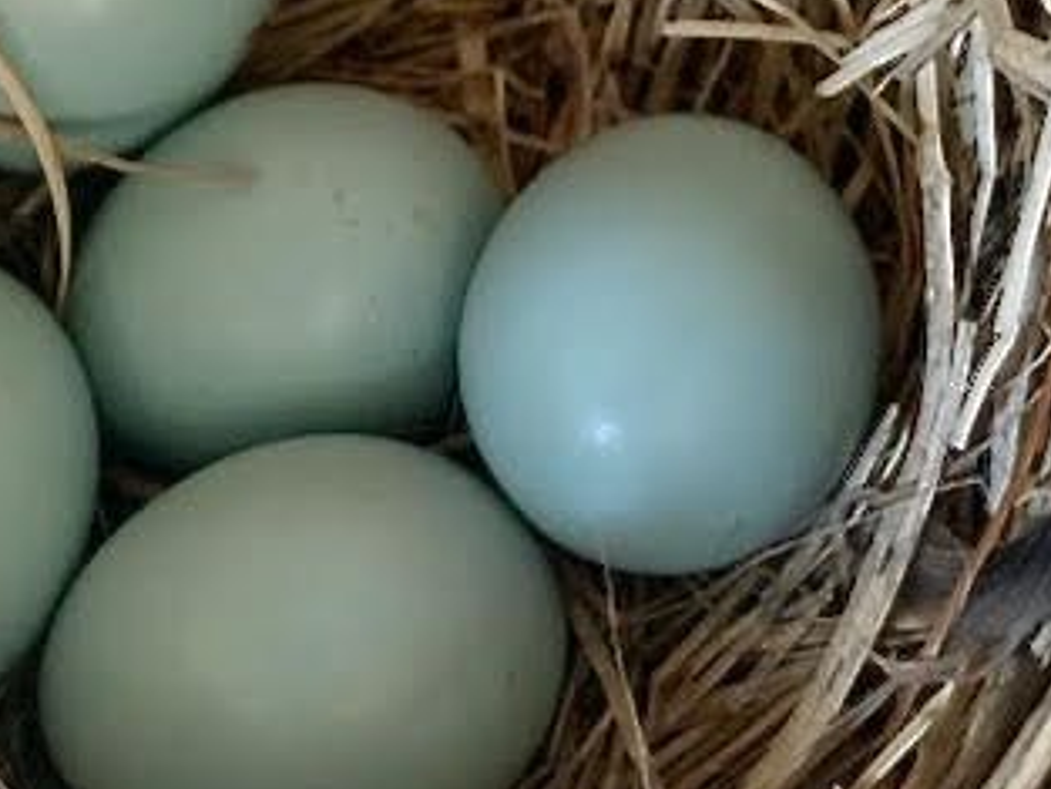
Give the depth of the blue-green egg located at [307, 659] relative to the camera.
a: 17 cm
b: 36 cm
c: 8 cm
d: 4 cm
a
depth from camera for the egg cluster located at [176, 323]
a: 10 cm
b: 18 cm
c: 64 cm
d: 34 cm
b
